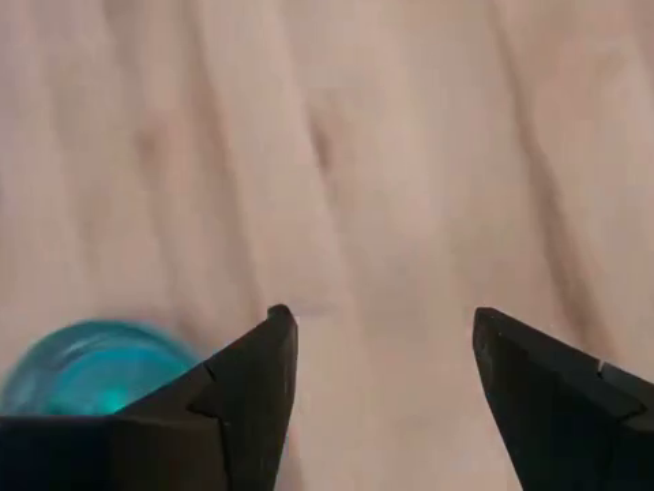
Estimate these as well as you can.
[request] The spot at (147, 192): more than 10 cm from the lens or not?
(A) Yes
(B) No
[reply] (A) Yes
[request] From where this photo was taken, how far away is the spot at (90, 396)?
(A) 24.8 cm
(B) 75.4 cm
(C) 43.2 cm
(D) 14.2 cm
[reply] (A) 24.8 cm
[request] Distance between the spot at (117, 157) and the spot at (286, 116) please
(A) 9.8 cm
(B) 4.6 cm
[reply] (A) 9.8 cm
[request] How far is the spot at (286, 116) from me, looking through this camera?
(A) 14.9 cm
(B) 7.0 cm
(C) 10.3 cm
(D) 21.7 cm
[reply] (D) 21.7 cm
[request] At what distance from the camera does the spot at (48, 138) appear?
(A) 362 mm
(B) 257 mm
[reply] (B) 257 mm
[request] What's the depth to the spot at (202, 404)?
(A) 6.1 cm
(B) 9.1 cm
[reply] (A) 6.1 cm
